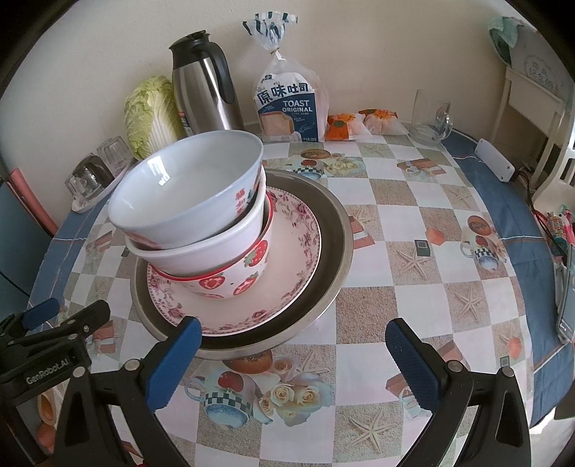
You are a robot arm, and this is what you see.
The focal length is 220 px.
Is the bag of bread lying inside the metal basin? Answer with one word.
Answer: No
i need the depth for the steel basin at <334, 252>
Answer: That's 18.9 cm.
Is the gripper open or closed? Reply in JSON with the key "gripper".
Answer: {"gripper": "open"}
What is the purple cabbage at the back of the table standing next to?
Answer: The cabbage is pale green and yellow, not purple; it's next to a steel thermos.
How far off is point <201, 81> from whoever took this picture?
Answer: Looks like 29.3 cm.
